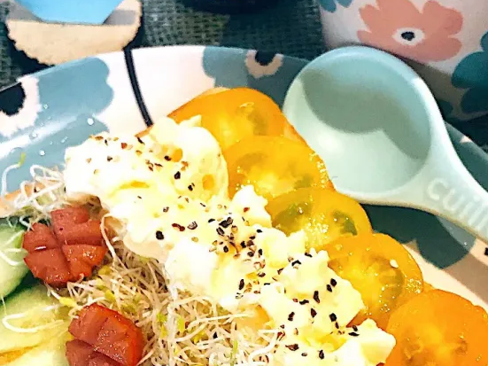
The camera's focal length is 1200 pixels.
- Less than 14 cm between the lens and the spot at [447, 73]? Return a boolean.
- false
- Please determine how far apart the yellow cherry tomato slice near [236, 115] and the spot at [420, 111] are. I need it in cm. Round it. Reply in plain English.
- Best guess: 5 cm.
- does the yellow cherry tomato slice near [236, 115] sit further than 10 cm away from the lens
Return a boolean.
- true
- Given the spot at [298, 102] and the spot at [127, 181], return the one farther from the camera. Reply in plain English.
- The spot at [298, 102] is the more distant one.
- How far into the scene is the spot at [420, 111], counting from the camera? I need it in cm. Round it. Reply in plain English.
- Maybe 34 cm.
